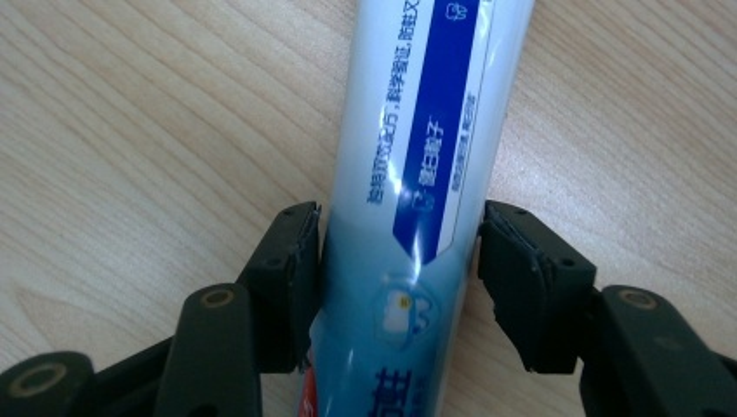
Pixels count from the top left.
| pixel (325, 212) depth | 12 centimeters |
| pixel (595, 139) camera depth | 11 centimeters |
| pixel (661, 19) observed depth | 11 centimeters |
